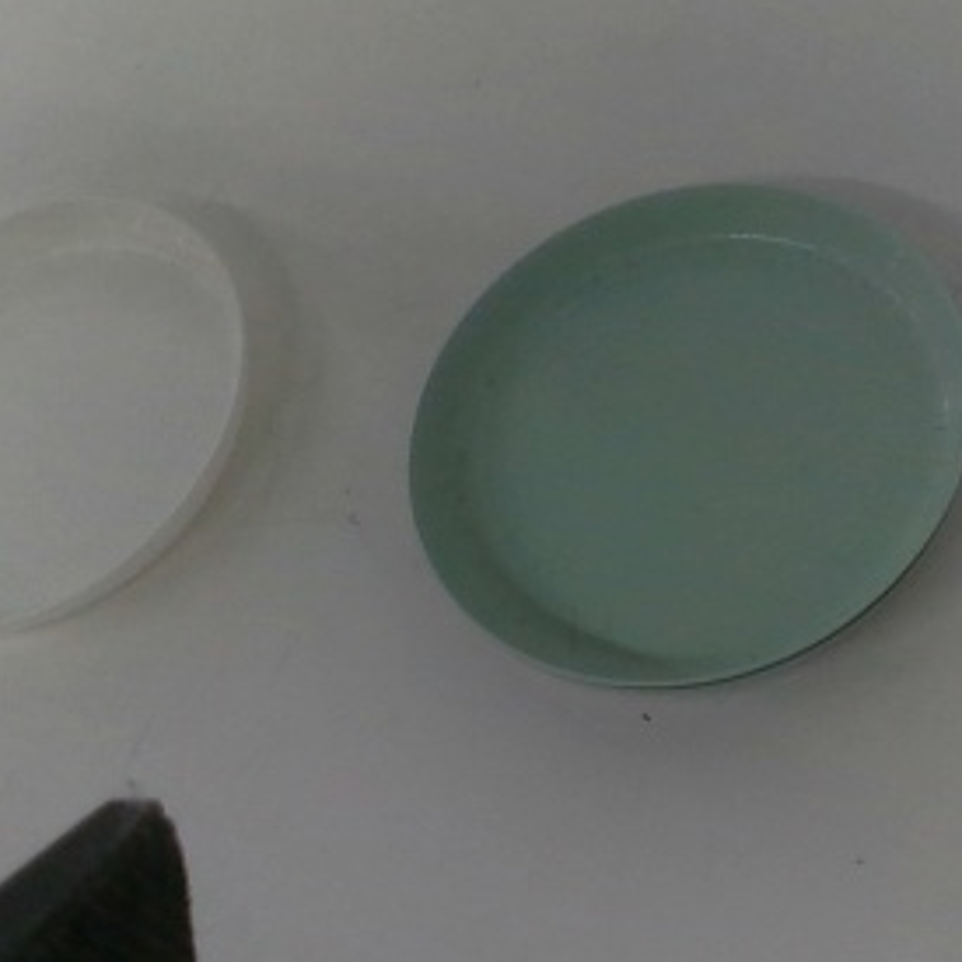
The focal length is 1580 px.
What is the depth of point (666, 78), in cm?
60.9
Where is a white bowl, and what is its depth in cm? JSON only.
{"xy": [26, 404], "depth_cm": 62.2}
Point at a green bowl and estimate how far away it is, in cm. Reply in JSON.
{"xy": [697, 432], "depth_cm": 52.5}
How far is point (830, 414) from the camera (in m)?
0.514
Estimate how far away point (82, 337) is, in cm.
62.9
